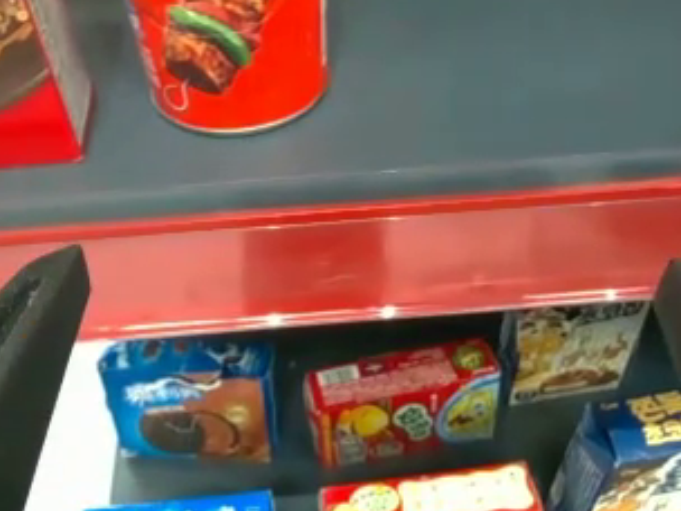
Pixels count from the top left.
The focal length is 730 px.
- nearest pick (pixel (52, 14), pixel (218, 361)): pixel (52, 14)
- sensor-to-red can at (225, 21) distance: 239 mm
- further back: pixel (384, 137) or pixel (444, 476): pixel (444, 476)
- line length the red can at (225, 21) to pixel (384, 137): 66 mm
- nearest pick (pixel (182, 191), pixel (303, 375)): pixel (182, 191)
- pixel (337, 299) distance to camera: 251 mm
